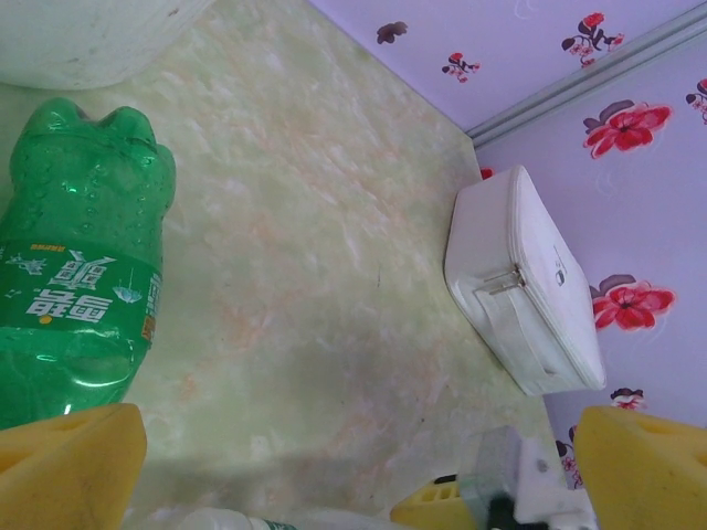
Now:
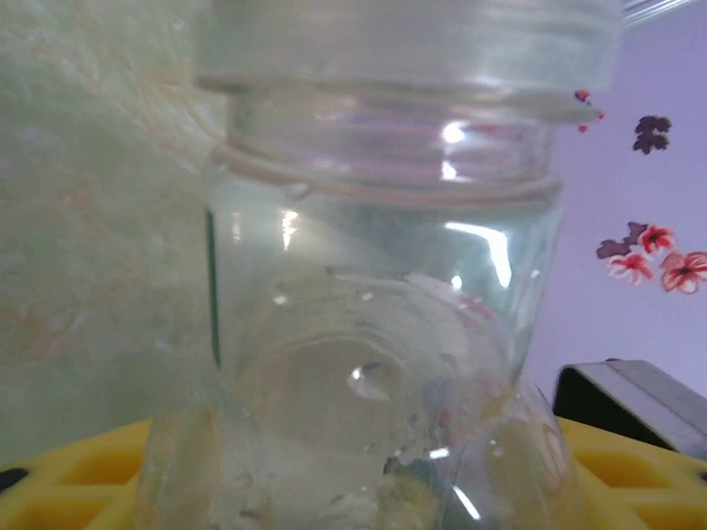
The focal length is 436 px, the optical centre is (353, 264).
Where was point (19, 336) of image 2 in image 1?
[234, 329]
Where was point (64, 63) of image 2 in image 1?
[245, 131]
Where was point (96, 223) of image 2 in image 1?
[272, 247]
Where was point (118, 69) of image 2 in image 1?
[278, 128]
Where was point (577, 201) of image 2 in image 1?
out of view
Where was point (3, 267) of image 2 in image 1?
[222, 281]
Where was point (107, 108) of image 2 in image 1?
[273, 160]
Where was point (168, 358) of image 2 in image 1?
[326, 352]
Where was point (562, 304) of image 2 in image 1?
[699, 309]
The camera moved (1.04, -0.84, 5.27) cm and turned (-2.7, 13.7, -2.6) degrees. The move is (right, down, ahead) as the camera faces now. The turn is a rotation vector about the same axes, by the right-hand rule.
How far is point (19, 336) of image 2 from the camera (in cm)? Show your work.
In image 1: (234, 329)
Lens distortion: small
With the camera's turn undone = (234, 329) rotated by (2.7, -13.7, 2.6) degrees = (110, 305)
Shift in x = 110 − 19 = 91 px
Pixels from centre = 110 − 353 = -243 px
Depth = (focal length × move right − pixels from centre × move ahead) / shift = (436 × 1.04 − (-243) × 5.27) / 91 = (453.44 − (-1280.61)) / 91 = 1734.05 / 91 = 19.1 cm
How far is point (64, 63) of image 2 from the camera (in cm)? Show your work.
In image 1: (245, 131)
Lens distortion: small
With the camera's turn undone = (245, 131) rotated by (2.7, -13.7, 2.6) degrees = (130, 86)
Shift in x = 130 − 64 = 66 px
Pixels from centre = 130 − 353 = -223 px
Depth = (focal length × move right − pixels from centre × move ahead) / shift = (436 × 1.04 − (-223) × 5.27) / 66 = (453.44 − (-1175.21)) / 66 = 1628.65 / 66 = 24.7 cm
